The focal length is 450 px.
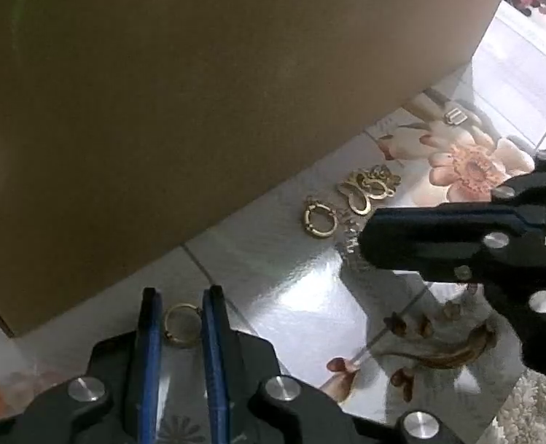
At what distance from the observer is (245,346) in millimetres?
98

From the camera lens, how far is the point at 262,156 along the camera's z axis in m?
0.137

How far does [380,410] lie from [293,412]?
2.57 inches

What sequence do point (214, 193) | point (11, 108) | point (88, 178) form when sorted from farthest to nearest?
point (214, 193) → point (88, 178) → point (11, 108)

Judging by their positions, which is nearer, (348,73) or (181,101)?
(181,101)

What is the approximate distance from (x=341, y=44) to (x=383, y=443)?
0.326 feet

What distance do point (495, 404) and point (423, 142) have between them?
0.122 m

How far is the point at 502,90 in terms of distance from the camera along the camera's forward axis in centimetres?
25.7

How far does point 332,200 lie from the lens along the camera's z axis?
0.171 metres

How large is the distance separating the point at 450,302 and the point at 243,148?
9.7cm

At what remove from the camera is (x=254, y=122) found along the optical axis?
11.5 centimetres

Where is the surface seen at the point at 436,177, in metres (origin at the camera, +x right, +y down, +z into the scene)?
(0.075, -0.019, 0.193)

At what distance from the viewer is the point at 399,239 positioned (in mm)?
140

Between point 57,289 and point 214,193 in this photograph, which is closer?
point 57,289

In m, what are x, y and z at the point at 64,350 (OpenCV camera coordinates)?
(-0.059, 0.038, 0.116)

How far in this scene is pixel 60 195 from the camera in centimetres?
8.1

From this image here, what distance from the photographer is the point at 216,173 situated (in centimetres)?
12.2

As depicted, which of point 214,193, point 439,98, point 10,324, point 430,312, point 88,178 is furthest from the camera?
point 439,98

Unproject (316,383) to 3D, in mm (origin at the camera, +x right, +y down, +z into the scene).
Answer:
(15, 48, 129)

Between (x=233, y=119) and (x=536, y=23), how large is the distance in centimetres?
35.9

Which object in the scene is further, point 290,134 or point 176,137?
point 290,134

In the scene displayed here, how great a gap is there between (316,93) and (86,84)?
0.258 feet

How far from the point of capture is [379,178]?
0.184m
